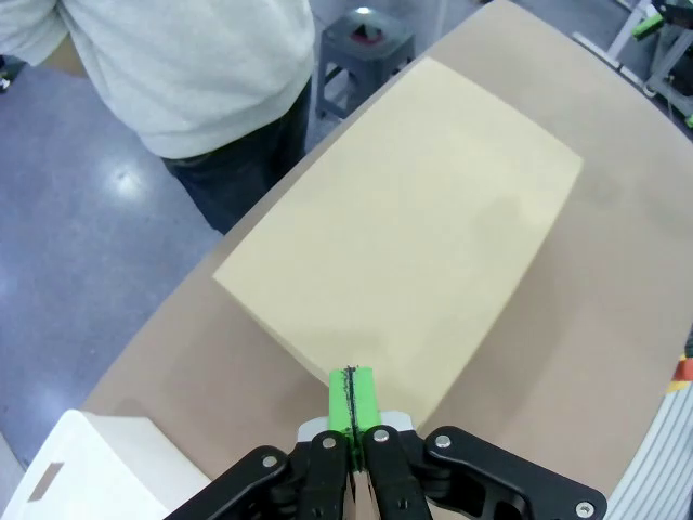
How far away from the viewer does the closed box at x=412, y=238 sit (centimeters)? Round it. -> 34 cm
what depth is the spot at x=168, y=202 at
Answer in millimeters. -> 1425 mm
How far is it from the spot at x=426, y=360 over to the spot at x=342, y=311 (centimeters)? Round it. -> 8 cm
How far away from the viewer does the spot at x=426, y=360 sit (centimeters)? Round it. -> 31 cm
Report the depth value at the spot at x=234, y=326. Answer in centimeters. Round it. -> 42 cm
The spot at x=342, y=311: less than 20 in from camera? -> yes
